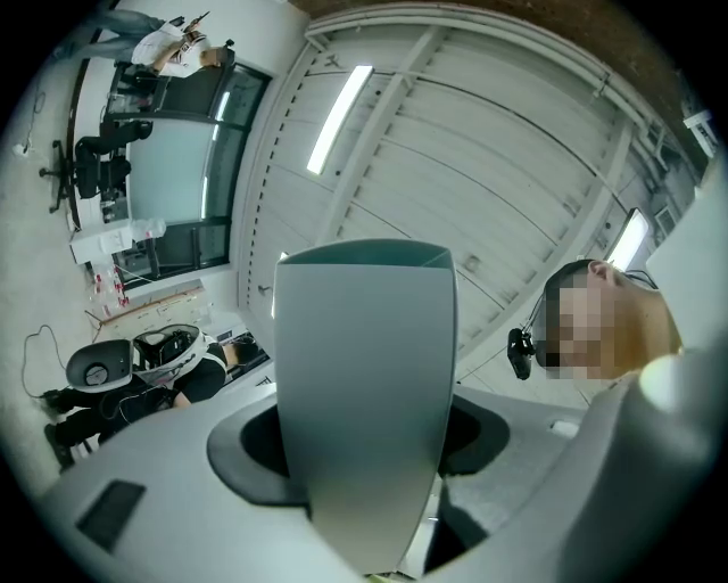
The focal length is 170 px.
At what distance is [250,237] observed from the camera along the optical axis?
307.2 cm

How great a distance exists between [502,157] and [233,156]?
3952 mm

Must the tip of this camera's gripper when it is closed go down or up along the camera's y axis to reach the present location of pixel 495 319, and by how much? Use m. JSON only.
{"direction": "down", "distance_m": 0.194}

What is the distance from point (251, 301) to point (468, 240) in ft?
14.570

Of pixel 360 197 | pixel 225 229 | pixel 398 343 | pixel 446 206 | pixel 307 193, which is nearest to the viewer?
pixel 398 343

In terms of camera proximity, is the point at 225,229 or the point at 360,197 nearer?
the point at 360,197

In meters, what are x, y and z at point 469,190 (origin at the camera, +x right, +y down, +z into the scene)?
(0.924, -0.915, 1.264)

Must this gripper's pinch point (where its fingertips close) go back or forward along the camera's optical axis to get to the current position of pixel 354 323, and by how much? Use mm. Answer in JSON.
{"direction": "back", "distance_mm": 23}

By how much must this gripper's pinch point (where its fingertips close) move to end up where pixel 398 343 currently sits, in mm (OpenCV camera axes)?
(9, -28, -24)

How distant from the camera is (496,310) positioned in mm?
1424

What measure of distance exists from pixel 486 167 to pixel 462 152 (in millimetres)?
259

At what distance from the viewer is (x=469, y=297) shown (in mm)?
1529

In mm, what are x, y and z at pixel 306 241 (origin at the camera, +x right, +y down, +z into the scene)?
(-832, -743, 2348)

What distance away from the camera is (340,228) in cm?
200.8

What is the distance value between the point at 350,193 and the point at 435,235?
1008 millimetres

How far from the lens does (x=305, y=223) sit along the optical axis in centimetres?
226.8

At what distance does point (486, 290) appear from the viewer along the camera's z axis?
1.431 meters

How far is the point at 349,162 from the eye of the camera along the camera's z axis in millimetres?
1495

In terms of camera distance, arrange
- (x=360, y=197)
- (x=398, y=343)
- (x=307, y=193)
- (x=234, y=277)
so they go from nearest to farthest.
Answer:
(x=398, y=343), (x=360, y=197), (x=307, y=193), (x=234, y=277)

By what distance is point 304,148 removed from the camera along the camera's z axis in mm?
1939

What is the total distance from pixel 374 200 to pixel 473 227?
1.021 metres

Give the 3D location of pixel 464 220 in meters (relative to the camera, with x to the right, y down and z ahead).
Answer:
(0.898, -0.662, 1.364)

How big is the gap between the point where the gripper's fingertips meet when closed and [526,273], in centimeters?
181.7

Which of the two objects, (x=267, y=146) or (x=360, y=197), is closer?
(x=360, y=197)

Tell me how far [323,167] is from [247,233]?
243.4cm

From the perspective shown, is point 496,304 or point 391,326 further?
point 496,304

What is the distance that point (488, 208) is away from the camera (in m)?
1.232
